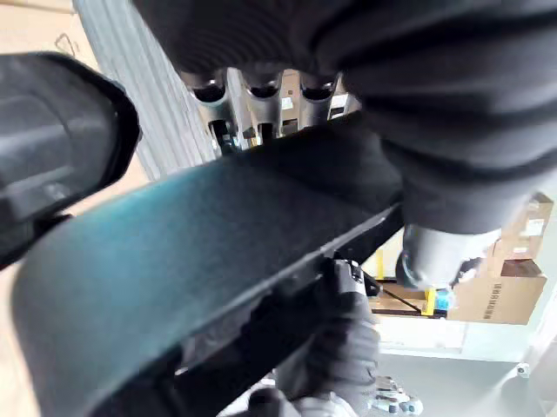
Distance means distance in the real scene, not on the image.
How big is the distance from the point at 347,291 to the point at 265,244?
0.511 ft

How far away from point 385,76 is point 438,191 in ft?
0.14

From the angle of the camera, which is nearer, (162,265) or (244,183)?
(162,265)

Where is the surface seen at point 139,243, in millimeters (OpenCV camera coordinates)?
(-47, 7, 88)

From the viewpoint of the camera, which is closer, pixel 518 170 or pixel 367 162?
pixel 518 170

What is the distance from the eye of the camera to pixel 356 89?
0.257 feet

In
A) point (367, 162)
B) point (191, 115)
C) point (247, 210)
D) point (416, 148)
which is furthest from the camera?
point (191, 115)

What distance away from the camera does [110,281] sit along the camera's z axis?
82 millimetres

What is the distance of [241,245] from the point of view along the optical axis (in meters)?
0.10

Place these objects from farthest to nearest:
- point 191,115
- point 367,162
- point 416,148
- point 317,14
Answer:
point 191,115 > point 367,162 > point 416,148 > point 317,14

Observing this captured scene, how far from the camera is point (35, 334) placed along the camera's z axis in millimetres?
80

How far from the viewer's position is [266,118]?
0.14 m

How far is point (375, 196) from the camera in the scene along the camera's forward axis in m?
0.12

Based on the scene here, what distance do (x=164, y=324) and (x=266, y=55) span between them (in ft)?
0.26

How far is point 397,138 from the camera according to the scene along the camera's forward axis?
0.272 ft

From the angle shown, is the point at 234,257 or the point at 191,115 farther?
the point at 191,115

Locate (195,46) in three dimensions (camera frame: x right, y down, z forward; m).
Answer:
(-0.025, -0.049, 0.075)

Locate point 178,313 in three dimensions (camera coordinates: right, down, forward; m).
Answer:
(-0.031, 0.027, 0.080)

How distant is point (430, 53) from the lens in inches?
2.30

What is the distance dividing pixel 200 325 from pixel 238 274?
1.9cm

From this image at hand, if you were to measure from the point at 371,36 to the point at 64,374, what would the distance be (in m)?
0.12

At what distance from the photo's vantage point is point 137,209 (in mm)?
90

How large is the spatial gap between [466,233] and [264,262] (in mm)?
77
